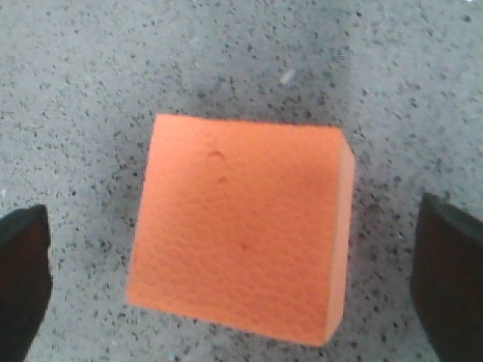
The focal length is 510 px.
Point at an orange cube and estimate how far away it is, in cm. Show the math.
Position in the image: (240, 245)
Edges: (231, 326), (261, 123)
Apparent size = √((261 - 231)² + (326 - 123)²) = 205 px
True size ≈ 5.8 cm
Depth = focal length × true size / apparent size = 510 × 5.8 / 205 = 14.4 cm
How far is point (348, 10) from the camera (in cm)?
21.9
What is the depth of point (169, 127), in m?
0.162
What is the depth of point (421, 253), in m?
0.098
